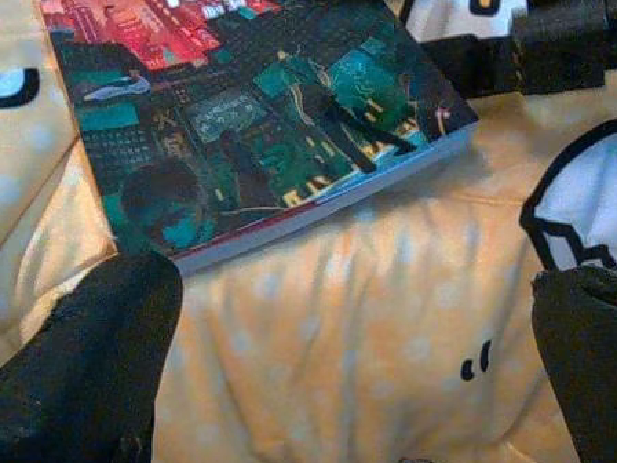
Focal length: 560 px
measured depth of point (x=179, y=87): 23.7 cm
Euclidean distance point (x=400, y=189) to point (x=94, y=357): 18.7 cm
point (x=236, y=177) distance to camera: 21.8 cm
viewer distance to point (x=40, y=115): 22.2 cm
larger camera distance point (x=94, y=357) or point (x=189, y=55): Point (x=189, y=55)
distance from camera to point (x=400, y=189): 23.9 cm
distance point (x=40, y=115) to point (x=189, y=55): 6.6 cm
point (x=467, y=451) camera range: 35.2 cm
